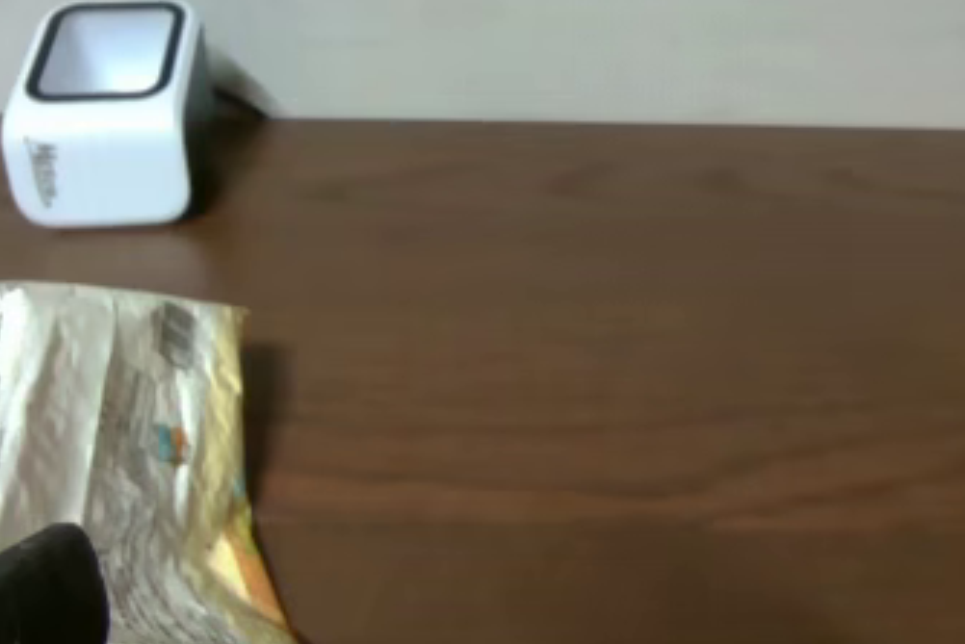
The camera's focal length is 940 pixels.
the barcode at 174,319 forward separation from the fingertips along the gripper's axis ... 0.213 m
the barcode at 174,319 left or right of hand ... left
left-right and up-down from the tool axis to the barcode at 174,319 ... 0.137 m left and 0.079 m down
